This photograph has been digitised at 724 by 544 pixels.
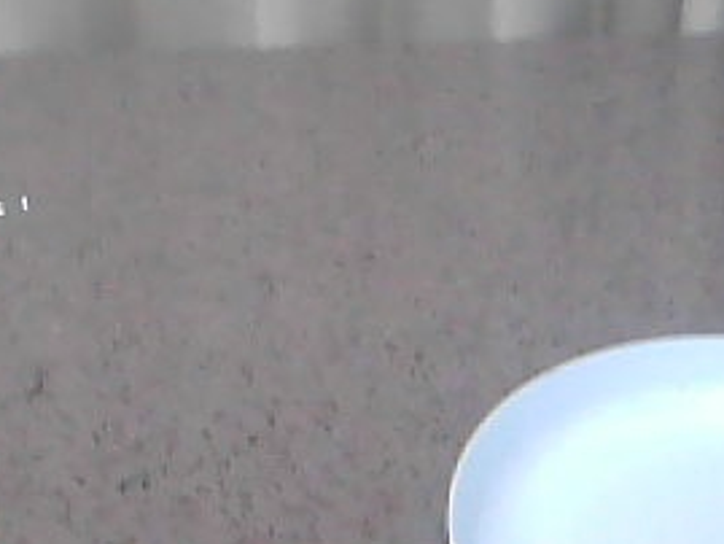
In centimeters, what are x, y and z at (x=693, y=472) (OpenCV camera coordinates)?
(10.5, 6.4, 41.8)

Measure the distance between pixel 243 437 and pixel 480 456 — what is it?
3.30 inches

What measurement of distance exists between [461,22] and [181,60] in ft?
0.528

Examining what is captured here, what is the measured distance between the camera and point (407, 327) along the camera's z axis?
0.492 m

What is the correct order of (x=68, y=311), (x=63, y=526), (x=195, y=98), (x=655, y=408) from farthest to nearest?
(x=195, y=98), (x=68, y=311), (x=655, y=408), (x=63, y=526)

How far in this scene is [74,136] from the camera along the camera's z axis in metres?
0.638

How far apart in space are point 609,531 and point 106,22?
1.559ft

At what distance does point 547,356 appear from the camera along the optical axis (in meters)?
0.474

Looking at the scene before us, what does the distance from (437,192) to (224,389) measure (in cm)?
16.5

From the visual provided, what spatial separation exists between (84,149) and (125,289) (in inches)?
5.22

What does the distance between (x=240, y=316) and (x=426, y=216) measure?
0.105 m

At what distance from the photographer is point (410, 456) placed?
428mm

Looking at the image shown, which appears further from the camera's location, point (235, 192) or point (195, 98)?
point (195, 98)

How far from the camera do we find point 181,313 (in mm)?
501

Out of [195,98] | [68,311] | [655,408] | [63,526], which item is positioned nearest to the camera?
[63,526]

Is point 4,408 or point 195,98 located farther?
point 195,98

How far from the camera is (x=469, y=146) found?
24.42 inches

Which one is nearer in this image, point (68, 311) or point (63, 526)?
point (63, 526)

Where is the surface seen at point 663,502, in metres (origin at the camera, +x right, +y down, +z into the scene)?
(0.093, 0.071, 0.406)

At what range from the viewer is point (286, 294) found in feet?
1.676

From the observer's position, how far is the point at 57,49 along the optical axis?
74.6 centimetres

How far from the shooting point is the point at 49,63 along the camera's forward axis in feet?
2.367

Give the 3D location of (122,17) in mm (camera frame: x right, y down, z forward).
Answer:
(-137, -145, 758)
